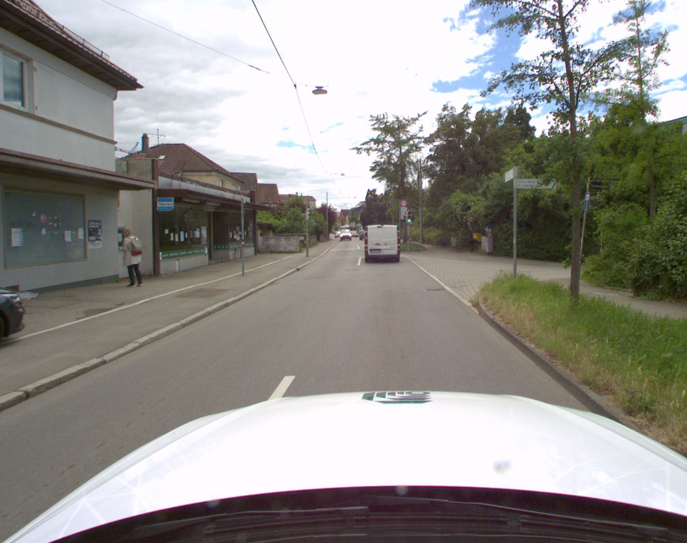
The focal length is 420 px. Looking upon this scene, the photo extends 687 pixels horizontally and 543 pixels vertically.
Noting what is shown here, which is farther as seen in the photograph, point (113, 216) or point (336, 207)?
point (336, 207)

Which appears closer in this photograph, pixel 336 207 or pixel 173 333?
pixel 173 333

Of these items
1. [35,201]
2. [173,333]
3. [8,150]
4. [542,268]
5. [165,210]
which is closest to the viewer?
[173,333]

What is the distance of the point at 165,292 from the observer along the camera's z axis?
12401 mm

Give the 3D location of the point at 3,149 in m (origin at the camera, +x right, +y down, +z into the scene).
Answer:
(-7.79, -2.83, 10.41)

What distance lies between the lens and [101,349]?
22.3 ft

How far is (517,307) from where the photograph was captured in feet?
22.4

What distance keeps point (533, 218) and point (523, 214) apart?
62 centimetres

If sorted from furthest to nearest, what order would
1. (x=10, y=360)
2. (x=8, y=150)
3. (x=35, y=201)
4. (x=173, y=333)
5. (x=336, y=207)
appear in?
(x=336, y=207)
(x=35, y=201)
(x=8, y=150)
(x=173, y=333)
(x=10, y=360)

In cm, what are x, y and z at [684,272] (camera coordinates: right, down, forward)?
(701, 4, 780)

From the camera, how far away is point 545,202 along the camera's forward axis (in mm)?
21416

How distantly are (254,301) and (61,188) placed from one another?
20.3ft

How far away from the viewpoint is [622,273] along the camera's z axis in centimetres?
1005

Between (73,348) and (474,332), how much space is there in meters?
6.13

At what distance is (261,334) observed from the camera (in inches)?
283

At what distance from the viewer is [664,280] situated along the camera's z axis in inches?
343

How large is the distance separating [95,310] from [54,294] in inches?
101

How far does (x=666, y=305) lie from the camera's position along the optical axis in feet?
25.8

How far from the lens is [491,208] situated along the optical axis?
24.2 meters

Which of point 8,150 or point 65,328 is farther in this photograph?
point 8,150

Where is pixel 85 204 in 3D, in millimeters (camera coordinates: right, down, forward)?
(-7487, -2020, 13117)

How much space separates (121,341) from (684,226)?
434 inches

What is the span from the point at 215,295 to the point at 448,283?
21.7 feet
